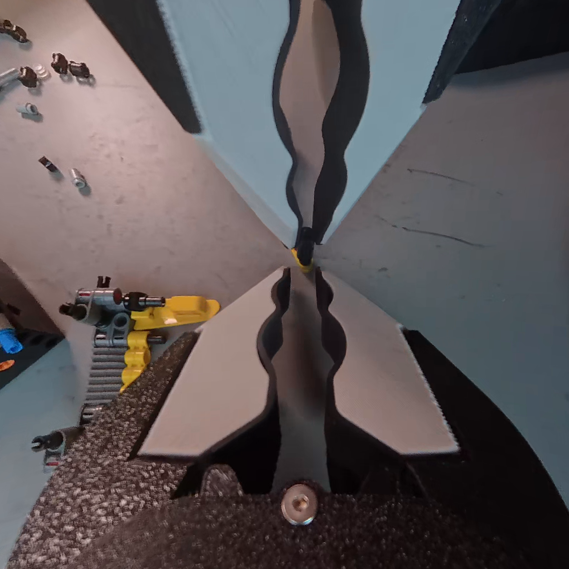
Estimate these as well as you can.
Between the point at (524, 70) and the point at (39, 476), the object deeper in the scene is the point at (524, 70).
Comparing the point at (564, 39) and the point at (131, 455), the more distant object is the point at (564, 39).
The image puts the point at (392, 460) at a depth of 6cm.
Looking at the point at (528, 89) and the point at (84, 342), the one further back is the point at (528, 89).
